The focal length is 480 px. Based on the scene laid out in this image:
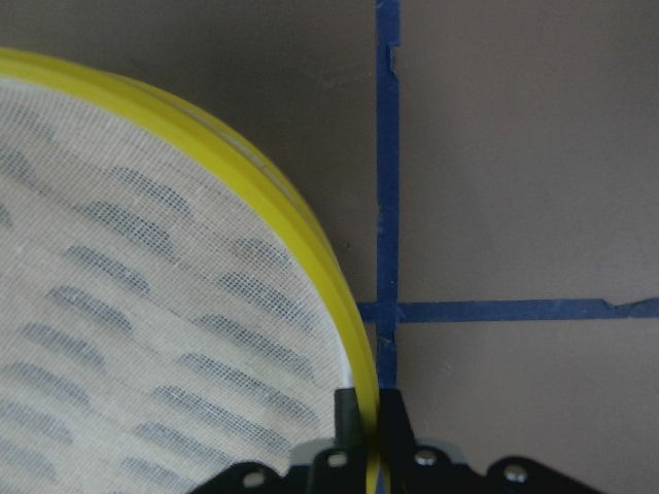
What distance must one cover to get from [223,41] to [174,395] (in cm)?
14.7

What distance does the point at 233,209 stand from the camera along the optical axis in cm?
16.0

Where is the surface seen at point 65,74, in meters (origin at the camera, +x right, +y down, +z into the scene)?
(-0.073, -0.047, 0.131)

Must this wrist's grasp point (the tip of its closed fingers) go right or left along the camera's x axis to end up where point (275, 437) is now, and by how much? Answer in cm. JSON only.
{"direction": "left", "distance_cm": 3.4}

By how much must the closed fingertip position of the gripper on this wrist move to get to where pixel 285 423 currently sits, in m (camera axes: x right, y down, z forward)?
(-0.030, 0.011, 0.026)

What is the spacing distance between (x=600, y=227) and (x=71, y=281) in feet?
0.735

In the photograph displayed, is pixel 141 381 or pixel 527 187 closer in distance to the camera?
pixel 141 381

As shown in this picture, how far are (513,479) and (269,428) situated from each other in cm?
10.9

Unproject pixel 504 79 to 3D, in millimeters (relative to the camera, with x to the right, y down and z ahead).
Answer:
(74, -72, 205)

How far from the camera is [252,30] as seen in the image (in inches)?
7.93

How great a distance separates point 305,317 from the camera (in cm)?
17.1

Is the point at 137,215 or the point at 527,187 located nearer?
the point at 137,215

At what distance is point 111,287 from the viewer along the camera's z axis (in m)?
0.181

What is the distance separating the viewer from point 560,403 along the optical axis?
0.234 m

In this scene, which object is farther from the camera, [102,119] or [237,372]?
[237,372]

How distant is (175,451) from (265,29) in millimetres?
179

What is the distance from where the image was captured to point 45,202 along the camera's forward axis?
6.73 inches

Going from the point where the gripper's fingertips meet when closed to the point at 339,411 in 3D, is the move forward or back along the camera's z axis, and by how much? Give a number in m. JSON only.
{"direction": "back", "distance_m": 0.020}

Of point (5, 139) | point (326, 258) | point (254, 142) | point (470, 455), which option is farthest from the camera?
point (470, 455)

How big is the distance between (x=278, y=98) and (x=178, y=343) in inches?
4.32

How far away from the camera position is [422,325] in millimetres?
226

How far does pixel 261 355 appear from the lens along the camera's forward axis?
0.181 metres

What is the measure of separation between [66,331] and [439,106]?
0.178 metres

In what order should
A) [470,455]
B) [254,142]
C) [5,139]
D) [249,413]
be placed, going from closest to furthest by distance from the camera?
[5,139] → [249,413] → [254,142] → [470,455]

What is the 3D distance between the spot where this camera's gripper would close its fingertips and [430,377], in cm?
8.0

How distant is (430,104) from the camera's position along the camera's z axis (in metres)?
0.207

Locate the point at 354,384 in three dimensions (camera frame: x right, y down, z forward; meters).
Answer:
(0.007, 0.042, 0.145)
